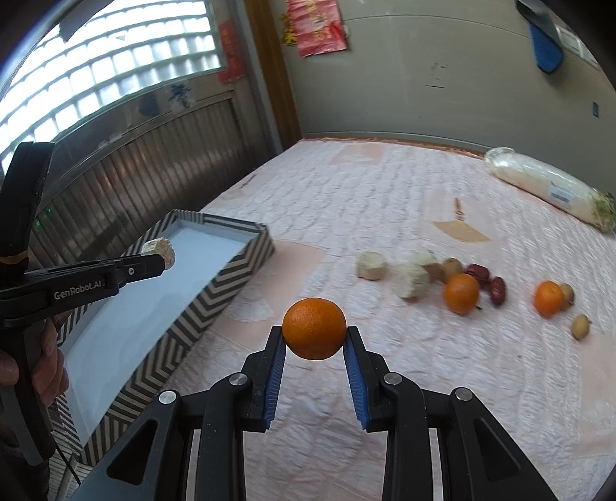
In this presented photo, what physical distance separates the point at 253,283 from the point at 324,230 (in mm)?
105

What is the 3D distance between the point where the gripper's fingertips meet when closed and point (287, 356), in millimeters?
58

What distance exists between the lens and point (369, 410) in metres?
0.063

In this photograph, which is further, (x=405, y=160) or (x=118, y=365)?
(x=405, y=160)

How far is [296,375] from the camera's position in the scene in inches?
6.48

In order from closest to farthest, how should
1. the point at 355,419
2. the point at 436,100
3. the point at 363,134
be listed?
the point at 355,419 → the point at 436,100 → the point at 363,134

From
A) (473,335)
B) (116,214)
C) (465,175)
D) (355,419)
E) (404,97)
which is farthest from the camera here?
(404,97)

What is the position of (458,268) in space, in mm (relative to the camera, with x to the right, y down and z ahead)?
(132, -4, 180)

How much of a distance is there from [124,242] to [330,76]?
73.2cm

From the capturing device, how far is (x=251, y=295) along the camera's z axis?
0.230m

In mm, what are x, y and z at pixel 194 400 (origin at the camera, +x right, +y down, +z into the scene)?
(-39, 43, 66)

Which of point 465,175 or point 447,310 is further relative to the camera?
point 465,175

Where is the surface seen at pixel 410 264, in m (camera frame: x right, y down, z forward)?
(0.085, -0.008, 0.187)

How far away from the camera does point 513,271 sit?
0.184 metres

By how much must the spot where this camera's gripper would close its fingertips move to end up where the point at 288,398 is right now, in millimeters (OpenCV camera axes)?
(-15, 53, 24)

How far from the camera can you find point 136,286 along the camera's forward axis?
0.280 meters

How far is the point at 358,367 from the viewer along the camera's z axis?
0.082 meters

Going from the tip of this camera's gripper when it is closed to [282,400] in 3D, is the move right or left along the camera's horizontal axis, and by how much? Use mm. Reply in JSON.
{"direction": "left", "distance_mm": 20}

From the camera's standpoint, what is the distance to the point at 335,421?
0.445 ft

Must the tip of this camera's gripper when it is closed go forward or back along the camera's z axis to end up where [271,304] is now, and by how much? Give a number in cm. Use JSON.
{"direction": "forward", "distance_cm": 8.8}

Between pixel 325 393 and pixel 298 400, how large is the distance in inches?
0.78

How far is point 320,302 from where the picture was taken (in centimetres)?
11.2

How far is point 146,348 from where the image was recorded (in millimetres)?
201

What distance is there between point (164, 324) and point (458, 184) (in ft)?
1.529

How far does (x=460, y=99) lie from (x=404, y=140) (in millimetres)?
235

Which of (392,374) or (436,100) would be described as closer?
(392,374)
